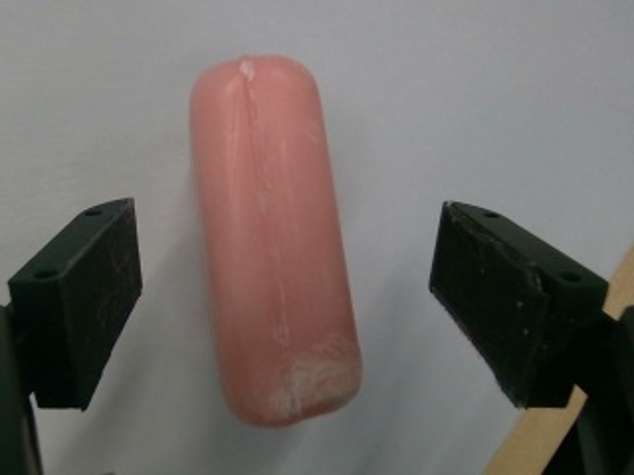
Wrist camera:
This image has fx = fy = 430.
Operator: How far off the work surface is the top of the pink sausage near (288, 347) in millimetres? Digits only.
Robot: 55
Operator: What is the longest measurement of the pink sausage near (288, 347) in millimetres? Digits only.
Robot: 75
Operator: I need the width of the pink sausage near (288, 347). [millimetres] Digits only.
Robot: 29
